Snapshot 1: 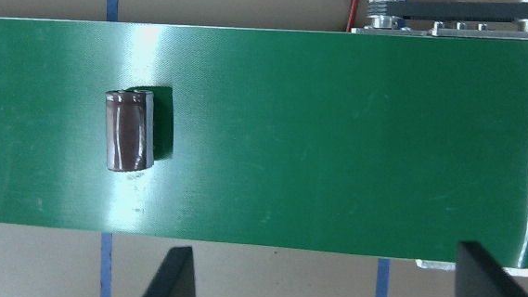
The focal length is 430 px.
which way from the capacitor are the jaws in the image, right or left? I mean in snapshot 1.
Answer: right
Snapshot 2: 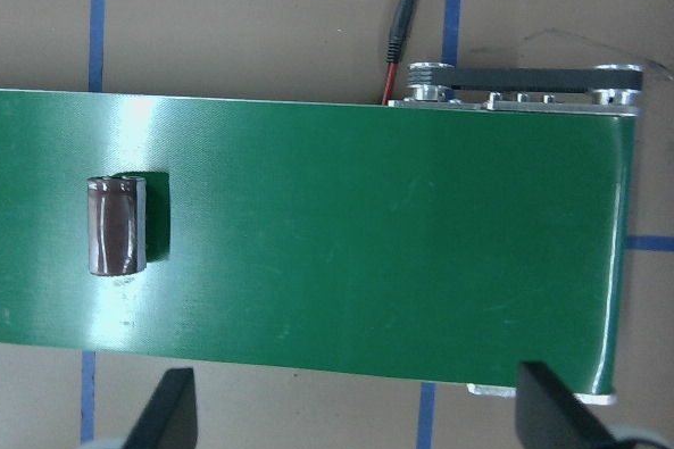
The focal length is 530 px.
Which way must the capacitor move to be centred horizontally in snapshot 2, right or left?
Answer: right
